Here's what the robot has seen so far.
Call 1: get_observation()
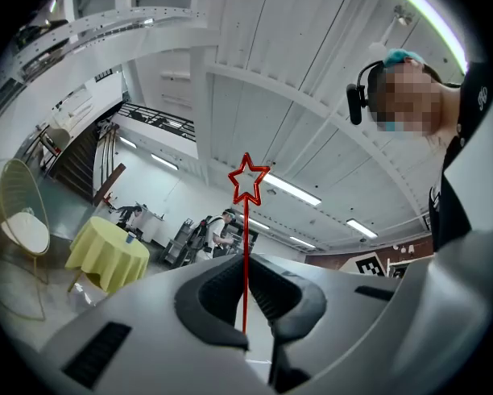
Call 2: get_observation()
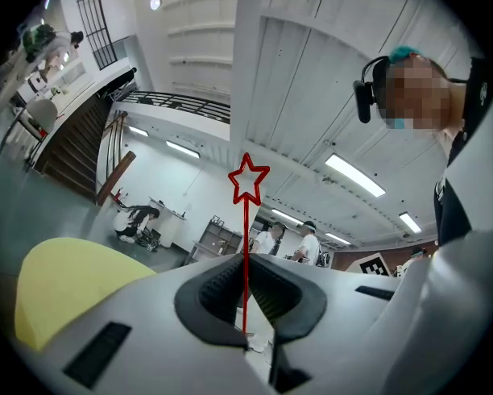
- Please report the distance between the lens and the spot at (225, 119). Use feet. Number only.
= 8.8
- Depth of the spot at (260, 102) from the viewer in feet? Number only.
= 4.9
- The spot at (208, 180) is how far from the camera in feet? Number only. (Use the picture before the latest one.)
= 11.8
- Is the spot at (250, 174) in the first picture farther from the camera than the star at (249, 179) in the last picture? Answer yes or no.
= No.
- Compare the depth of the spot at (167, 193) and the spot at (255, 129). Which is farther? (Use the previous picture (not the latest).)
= spot at (167, 193)
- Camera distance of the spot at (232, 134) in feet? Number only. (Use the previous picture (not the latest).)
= 6.9
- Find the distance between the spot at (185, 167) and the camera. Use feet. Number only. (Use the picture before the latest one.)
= 12.7
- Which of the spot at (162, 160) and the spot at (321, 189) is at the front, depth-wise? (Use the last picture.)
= spot at (321, 189)
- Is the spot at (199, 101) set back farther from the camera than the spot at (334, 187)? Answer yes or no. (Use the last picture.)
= Yes.
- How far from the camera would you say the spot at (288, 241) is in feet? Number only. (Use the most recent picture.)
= 16.6
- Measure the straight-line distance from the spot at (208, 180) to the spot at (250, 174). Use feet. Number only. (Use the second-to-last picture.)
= 4.8
